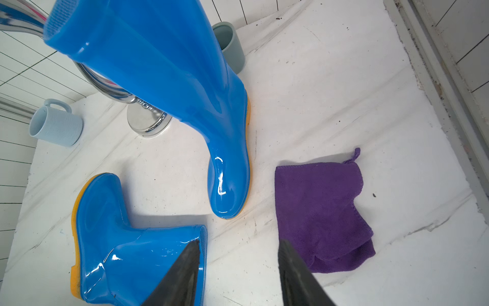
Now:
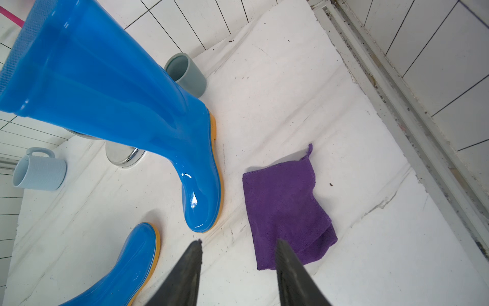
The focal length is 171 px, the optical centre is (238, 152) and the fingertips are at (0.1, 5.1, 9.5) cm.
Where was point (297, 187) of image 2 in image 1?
[342, 193]
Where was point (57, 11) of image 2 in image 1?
out of view
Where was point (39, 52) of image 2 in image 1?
out of view
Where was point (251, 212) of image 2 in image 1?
[281, 208]
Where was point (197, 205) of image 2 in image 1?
[225, 190]
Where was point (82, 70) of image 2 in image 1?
[140, 19]
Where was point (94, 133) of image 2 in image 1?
[140, 94]
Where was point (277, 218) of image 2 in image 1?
[314, 221]
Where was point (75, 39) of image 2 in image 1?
out of view
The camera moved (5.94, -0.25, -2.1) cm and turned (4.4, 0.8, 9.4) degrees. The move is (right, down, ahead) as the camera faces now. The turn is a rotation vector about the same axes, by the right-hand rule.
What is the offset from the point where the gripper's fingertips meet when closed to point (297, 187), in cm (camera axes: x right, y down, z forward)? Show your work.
Same point in image 1: (342, 193)
Lens distortion: small
Corrected for the turn = (342, 193) rotated by (-4.4, -0.8, -9.4) degrees = (347, 189)
Disparity in x = 347 − 297 = 50 px
Pixels from centre = 347 − 238 = 109 px
Depth = (focal length × move right − pixels from centre × move ahead) / disparity = (171 × 5.94 − 109 × (-2.1)) / 50 = (1015.74 − (-228.9)) / 50 = 1244.64 / 50 = 24.9 cm
Right of the camera ≈ 8.7 cm
Down from the camera ≈ 4.8 cm
Offset = (right, down, depth) − fingertips = (8.7, 4.8, 24.9) − (0.1, 5.1, 9.5) = (8.6, -0.3, 15.4) cm
Between the fingers? no
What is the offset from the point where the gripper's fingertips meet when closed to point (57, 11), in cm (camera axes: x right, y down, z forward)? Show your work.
Same point in image 1: out of view, so can't triangulate
Depth by eye ≈ 16.7 cm
Right of the camera ≈ -17.7 cm
Down from the camera ≈ -12.9 cm
Offset = (right, down, depth) − fingertips = (-17.7, -12.9, 16.7) − (0.1, 5.1, 9.5) = (-17.8, -18.0, 7.2) cm
Between the fingers? no
